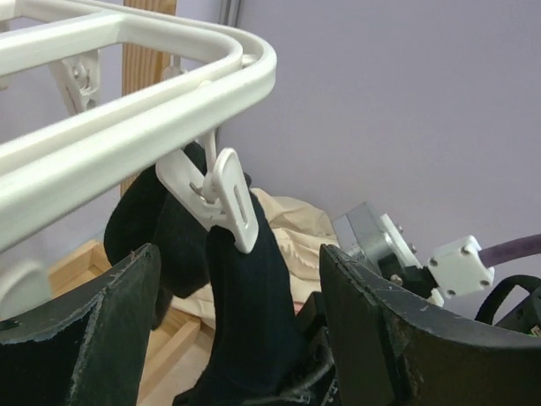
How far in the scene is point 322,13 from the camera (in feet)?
2.158

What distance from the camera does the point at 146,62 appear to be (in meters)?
0.337

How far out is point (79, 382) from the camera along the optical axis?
0.071 meters

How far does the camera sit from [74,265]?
0.588 metres

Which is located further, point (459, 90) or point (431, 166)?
point (431, 166)

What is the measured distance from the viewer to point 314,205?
2.761 ft

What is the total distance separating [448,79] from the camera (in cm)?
61.3

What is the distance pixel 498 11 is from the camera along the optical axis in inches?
21.57

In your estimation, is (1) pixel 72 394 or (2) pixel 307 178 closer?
(1) pixel 72 394

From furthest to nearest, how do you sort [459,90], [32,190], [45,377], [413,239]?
[413,239], [459,90], [32,190], [45,377]

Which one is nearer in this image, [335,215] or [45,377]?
[45,377]

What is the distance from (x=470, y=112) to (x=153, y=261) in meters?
0.621

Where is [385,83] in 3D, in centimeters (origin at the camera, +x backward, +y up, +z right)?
(-66.1, 20.2, 19.2)

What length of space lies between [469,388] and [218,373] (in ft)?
0.543

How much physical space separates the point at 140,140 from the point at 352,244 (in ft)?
0.382

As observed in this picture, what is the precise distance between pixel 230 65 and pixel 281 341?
135 mm

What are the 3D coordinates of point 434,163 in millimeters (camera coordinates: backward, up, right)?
(-680, 68, 280)

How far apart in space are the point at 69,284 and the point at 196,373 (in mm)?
251

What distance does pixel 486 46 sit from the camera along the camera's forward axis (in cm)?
57.1

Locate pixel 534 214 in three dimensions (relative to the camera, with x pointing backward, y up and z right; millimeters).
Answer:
(-639, -18, 418)

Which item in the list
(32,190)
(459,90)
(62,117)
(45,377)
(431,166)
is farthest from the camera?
(431,166)

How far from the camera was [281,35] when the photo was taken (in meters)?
0.709

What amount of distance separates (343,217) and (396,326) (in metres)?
0.131
